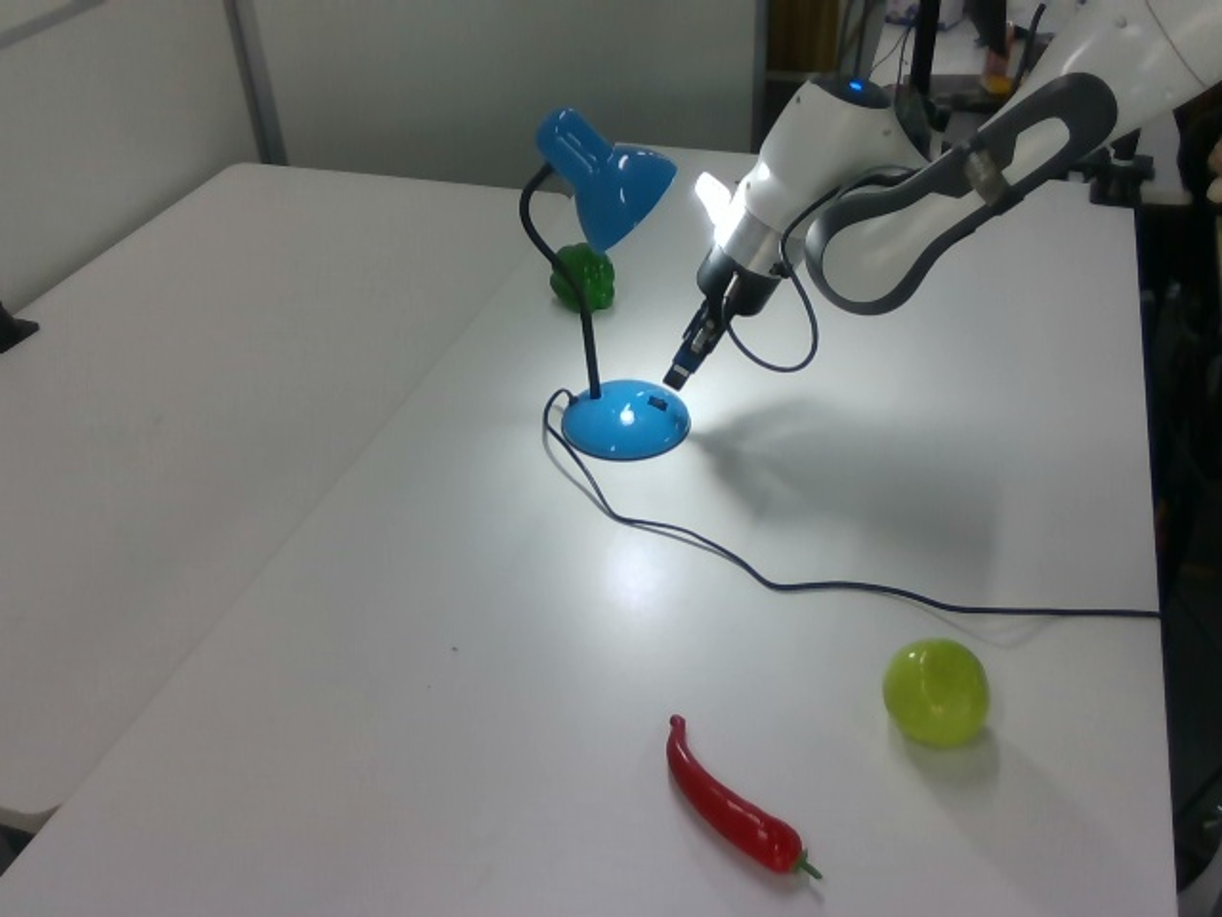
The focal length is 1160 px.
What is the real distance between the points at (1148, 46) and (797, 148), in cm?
27.8
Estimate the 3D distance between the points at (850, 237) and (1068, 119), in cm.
17.8
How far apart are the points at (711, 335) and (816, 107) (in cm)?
24.1
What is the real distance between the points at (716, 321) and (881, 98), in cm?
25.3
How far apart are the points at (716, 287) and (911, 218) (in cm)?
23.3
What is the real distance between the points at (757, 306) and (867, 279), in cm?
18.7
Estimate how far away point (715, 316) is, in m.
1.11
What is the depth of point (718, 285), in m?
1.10
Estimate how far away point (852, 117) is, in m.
0.97
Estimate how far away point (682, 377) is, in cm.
119.4
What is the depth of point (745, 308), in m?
1.11
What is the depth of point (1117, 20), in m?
0.85
